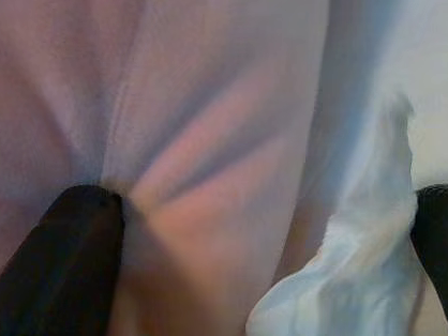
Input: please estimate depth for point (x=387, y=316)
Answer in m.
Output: 0.092 metres
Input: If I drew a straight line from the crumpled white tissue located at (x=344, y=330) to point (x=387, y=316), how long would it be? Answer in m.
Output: 0.011 metres
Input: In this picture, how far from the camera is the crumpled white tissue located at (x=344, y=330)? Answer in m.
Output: 0.088 metres
